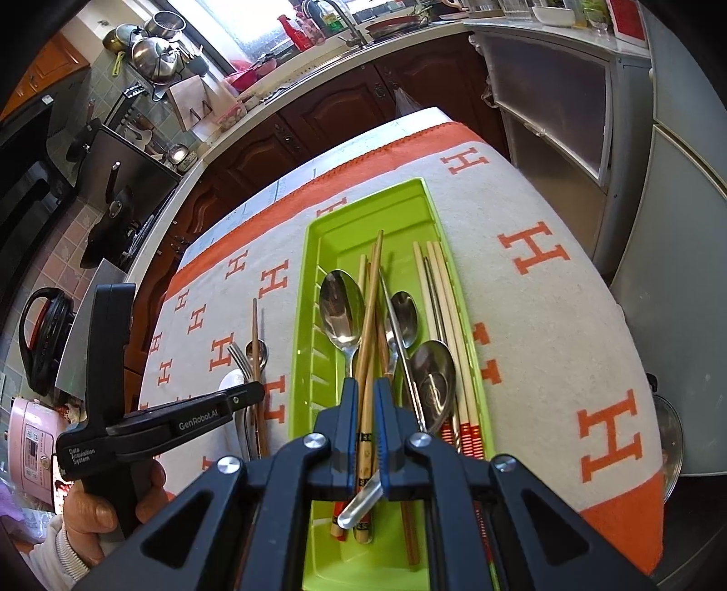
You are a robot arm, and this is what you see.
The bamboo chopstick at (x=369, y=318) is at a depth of 201mm.
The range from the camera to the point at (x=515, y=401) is 147mm.
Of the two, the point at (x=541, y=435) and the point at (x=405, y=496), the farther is the point at (x=541, y=435).
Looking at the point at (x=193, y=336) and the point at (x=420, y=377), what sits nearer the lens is the point at (x=420, y=377).
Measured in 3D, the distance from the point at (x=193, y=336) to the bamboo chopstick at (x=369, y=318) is 312mm.
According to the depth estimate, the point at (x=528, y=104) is 510mm from the camera.
